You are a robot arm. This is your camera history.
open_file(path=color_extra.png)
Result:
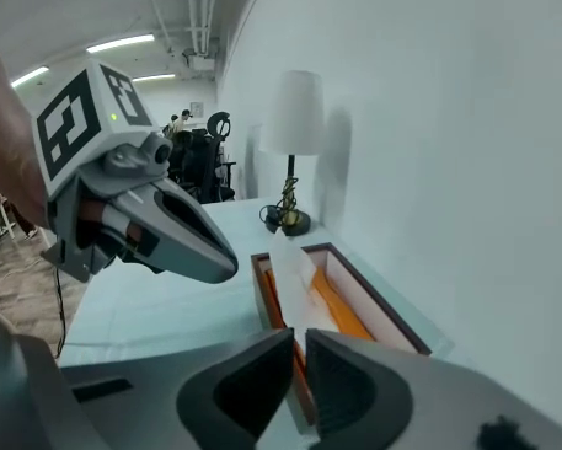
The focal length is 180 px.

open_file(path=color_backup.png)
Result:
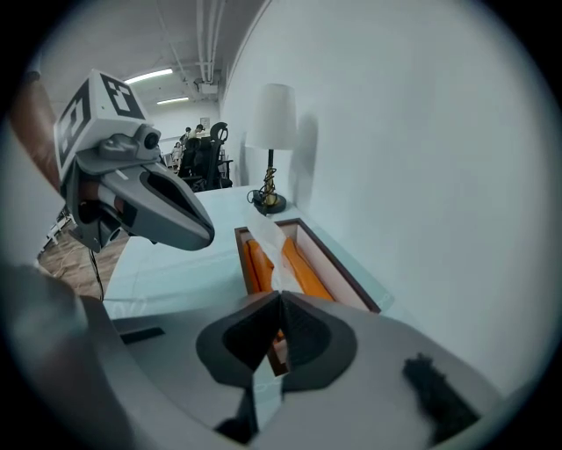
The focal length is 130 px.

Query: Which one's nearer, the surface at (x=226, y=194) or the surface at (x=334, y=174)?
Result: The surface at (x=334, y=174)
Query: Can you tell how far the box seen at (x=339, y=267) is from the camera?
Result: 0.176 meters
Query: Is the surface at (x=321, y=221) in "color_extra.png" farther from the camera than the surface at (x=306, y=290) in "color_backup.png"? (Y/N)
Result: Y
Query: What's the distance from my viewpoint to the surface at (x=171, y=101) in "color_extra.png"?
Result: 4.164 meters
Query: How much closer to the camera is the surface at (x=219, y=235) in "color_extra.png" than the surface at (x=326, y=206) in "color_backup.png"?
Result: 0.212 meters
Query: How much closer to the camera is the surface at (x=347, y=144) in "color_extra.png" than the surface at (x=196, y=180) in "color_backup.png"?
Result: 0.832 meters
